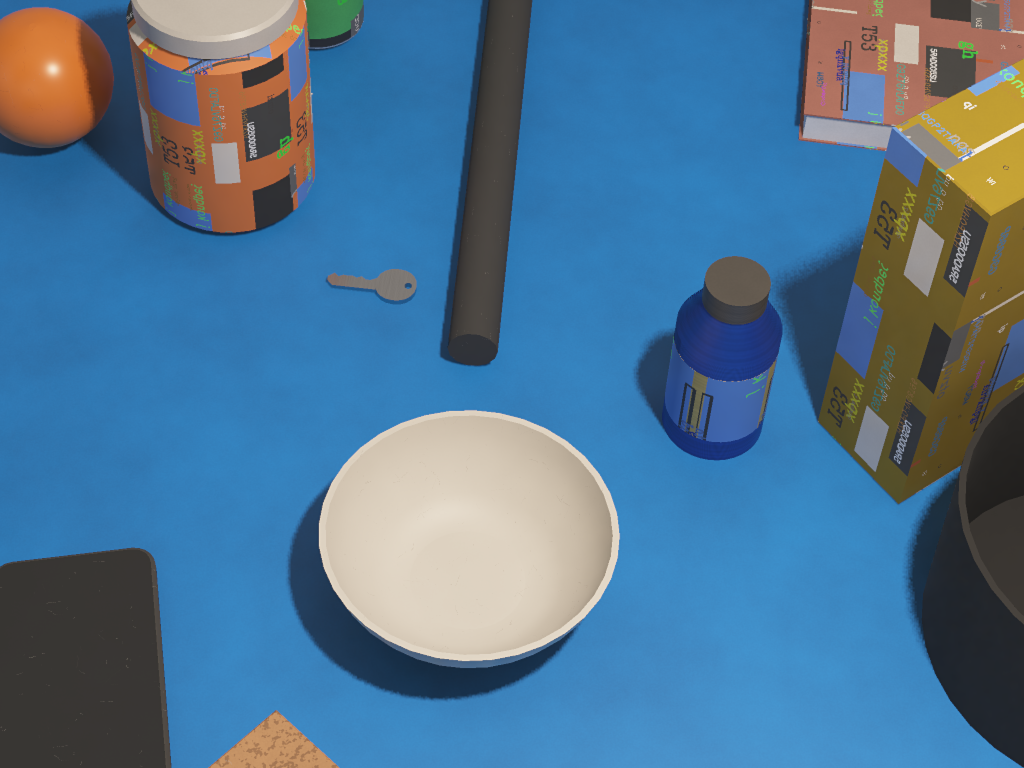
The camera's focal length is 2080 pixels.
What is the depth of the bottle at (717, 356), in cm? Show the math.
Real span ≈ 4.8 cm
Endpoints: (672, 347), (774, 368)
Span in the image = sqrt((774 - 672)^2 + (368 - 347)^2) = 104 px
Depth = focal length * real span / span in the image = 2080 * 4.8 / 104 = 96.0 cm
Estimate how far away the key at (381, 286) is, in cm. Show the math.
Real span ≈ 4.4 cm
Endpoints: (331, 286), (416, 286)
Span in the image = 416 - 331 = 85 px
Depth = focal length * real span / span in the image = 2080 * 4.4 / 85 = 107.7 cm
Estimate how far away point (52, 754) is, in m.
0.893
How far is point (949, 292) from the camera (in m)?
0.885
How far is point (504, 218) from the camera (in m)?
1.076
